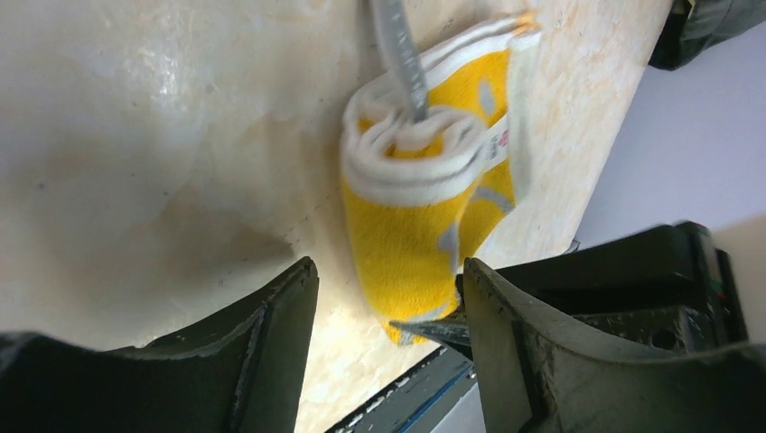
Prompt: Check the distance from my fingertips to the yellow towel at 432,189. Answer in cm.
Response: approx. 3.5 cm

